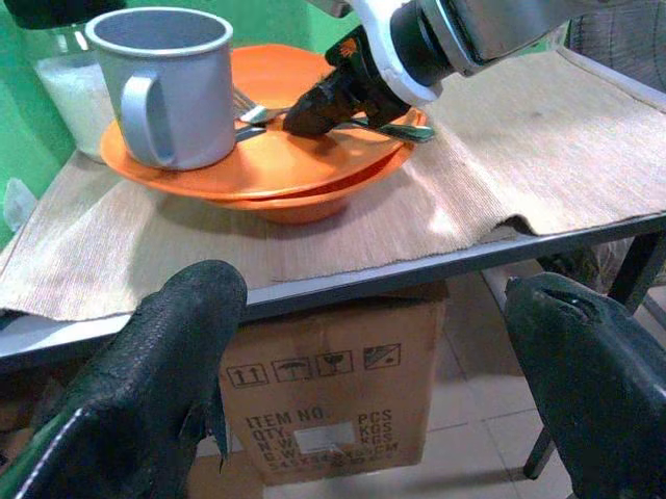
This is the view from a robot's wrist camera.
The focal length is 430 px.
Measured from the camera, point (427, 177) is thirty-five centimetres away.
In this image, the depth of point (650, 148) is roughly thirty-seven centimetres.
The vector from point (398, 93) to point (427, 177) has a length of fourteen centimetres.
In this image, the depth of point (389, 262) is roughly twenty-nine centimetres.
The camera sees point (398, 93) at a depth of twenty-two centimetres.
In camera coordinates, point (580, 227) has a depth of twenty-nine centimetres.
